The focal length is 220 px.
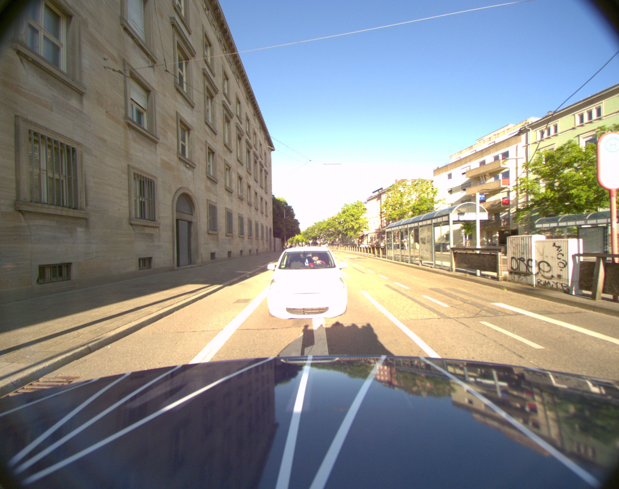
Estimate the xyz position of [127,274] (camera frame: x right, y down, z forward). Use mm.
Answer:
(-7352, 1103, 8712)

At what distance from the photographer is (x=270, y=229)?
38690mm

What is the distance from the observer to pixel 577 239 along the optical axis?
1440 centimetres

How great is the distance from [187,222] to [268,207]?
24220mm

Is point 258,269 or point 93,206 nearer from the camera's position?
point 93,206

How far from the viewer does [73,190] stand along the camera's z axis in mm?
6727

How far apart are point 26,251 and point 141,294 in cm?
277

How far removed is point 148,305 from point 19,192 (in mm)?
4253

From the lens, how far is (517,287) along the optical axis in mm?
6511

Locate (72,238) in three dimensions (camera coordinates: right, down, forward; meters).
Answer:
(-7.42, -0.27, 6.78)

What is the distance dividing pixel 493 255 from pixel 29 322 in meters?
12.3

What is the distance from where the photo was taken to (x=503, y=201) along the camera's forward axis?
29.8 meters

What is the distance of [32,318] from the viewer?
15.8ft

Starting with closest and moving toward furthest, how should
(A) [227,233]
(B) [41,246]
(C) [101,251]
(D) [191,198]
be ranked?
(B) [41,246] < (C) [101,251] < (D) [191,198] < (A) [227,233]

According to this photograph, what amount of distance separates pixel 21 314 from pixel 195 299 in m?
3.55

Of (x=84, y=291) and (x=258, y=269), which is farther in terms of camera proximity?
(x=258, y=269)

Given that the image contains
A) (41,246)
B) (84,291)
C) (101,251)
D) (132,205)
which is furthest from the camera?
(132,205)

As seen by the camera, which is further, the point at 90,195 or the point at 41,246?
the point at 90,195

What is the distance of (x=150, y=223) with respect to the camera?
10.2 m

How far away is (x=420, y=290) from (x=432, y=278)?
8.64ft

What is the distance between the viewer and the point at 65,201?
6606 mm

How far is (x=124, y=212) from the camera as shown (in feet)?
28.5

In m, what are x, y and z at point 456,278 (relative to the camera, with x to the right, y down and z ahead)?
(5.76, 1.24, 8.61)
